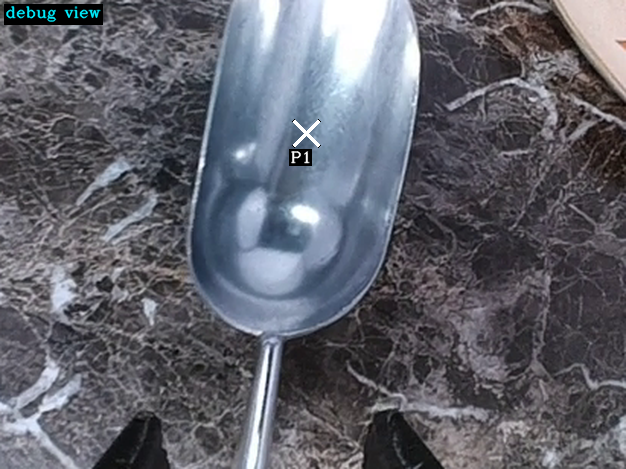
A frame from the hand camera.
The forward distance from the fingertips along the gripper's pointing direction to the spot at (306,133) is 7.2 cm.
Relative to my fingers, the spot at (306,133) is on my right.
